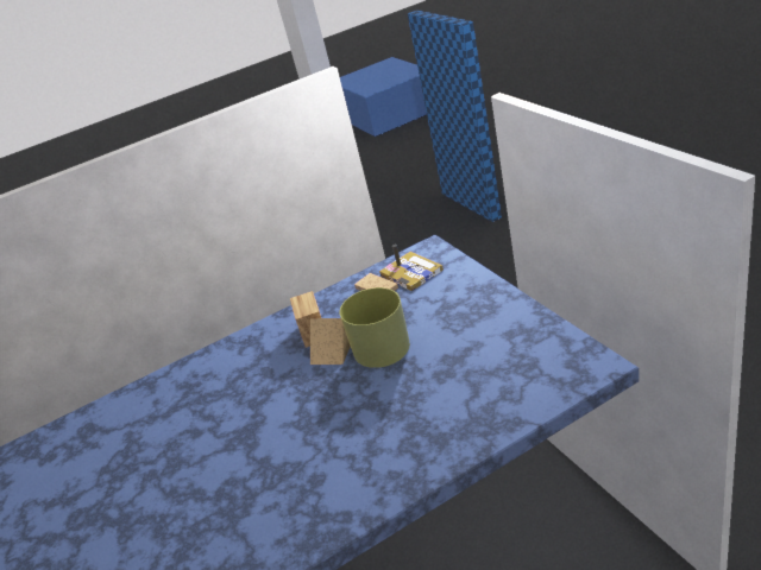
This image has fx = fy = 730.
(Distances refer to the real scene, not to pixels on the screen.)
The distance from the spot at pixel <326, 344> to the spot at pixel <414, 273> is 0.24 m.
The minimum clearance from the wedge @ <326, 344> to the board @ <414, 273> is 0.16 m.
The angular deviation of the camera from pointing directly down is 57°.
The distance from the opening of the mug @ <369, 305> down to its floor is 0.08 m.
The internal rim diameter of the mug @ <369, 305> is 0.09 m.
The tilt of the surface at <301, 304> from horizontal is 0°.
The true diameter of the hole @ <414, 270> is 0.04 m.
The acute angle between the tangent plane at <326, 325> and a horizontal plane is 49°.
